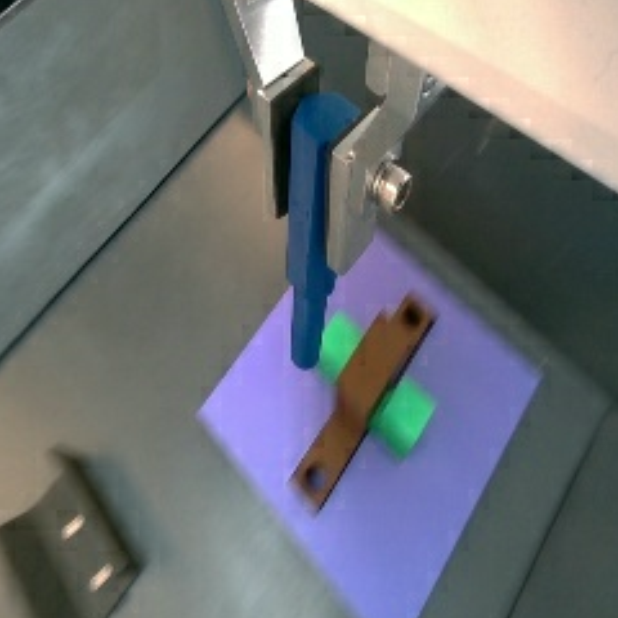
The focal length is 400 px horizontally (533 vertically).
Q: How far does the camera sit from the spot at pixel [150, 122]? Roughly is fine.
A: 52 centimeters
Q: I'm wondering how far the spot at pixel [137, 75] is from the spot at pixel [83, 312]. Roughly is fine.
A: 24 centimeters
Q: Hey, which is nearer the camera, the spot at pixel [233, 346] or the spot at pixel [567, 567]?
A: the spot at pixel [567, 567]
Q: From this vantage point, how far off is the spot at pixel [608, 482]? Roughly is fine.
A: 38 centimeters
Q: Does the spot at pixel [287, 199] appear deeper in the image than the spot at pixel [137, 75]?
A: no
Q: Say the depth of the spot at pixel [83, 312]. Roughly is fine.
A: 48 centimeters
